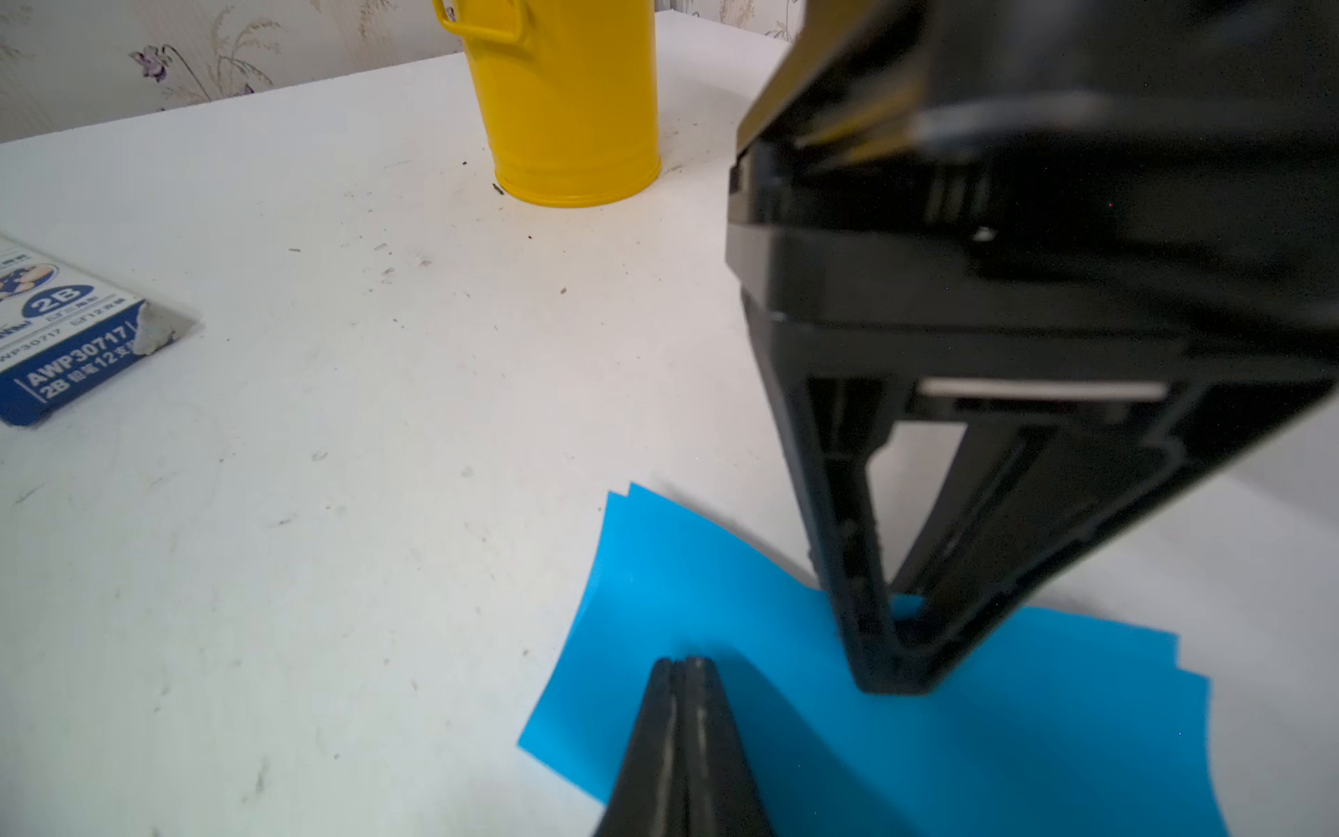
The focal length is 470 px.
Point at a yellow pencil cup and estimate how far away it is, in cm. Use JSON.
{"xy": [560, 56], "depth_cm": 19.3}
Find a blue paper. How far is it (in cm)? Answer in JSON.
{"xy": [1053, 739], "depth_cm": 9.3}
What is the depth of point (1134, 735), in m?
0.093
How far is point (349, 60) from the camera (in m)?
0.410
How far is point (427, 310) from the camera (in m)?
0.182
